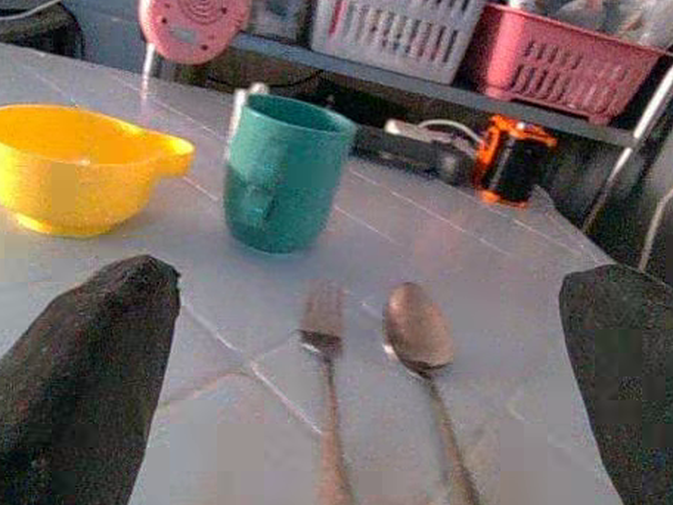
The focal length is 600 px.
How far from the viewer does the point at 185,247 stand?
37.5 cm

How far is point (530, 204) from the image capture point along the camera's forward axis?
72.6cm

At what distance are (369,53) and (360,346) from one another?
1.940 feet

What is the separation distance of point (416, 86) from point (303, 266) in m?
0.529

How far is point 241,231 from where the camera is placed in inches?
15.17

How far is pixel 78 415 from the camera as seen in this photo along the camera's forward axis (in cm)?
6.3

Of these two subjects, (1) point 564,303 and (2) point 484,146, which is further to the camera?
(2) point 484,146

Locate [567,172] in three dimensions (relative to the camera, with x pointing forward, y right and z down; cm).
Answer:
(107.0, 40.8, -14.3)

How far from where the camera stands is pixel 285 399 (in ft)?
0.890

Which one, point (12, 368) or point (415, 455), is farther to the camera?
point (415, 455)

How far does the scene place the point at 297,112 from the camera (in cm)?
41.7

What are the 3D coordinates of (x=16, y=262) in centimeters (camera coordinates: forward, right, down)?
(31.0, -17.0, 0.5)

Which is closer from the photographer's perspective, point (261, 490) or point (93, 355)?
point (93, 355)

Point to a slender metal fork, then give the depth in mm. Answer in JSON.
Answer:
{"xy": [328, 445], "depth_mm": 253}

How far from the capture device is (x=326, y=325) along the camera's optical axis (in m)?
0.335

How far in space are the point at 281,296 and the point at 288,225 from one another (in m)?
0.051

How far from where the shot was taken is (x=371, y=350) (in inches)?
12.90

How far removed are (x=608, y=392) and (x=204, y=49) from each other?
0.757 metres
